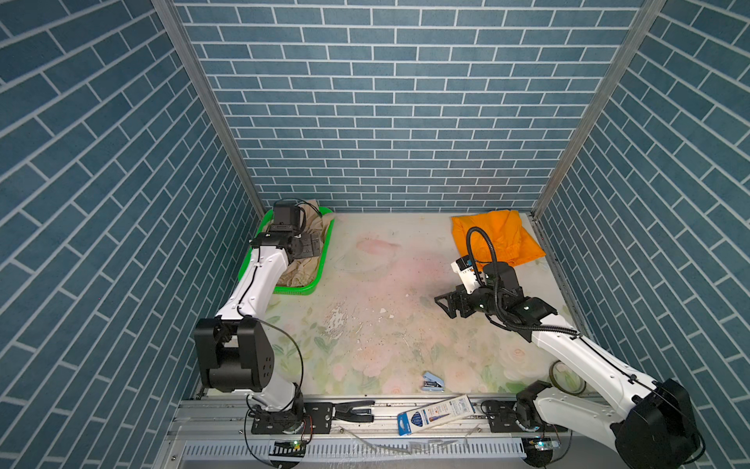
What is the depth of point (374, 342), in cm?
88.7
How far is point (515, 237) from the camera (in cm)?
108.7
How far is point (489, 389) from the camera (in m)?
0.80
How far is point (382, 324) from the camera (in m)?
0.93
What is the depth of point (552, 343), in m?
0.53
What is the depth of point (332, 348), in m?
0.88
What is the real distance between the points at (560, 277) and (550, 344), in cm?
67.3
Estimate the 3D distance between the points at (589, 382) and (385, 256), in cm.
73.2
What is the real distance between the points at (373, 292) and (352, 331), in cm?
14.9
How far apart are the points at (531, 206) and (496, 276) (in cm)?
80.3
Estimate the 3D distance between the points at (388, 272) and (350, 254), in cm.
16.8
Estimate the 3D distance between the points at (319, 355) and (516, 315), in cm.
57.9
